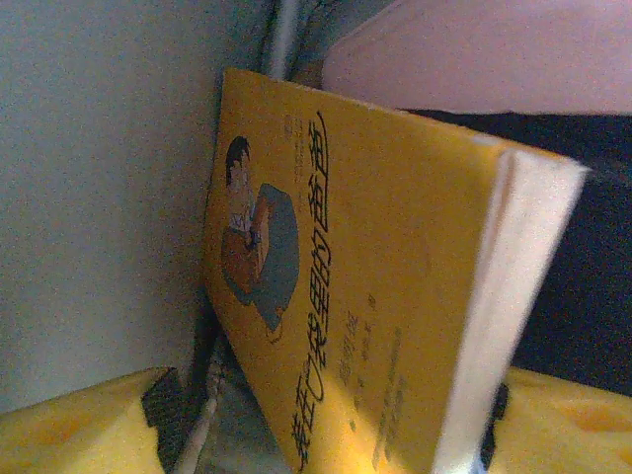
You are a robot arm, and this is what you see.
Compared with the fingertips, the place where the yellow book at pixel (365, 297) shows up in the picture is higher.
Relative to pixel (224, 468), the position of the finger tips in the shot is higher.
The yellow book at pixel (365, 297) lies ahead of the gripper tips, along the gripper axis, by 0.02 meters.
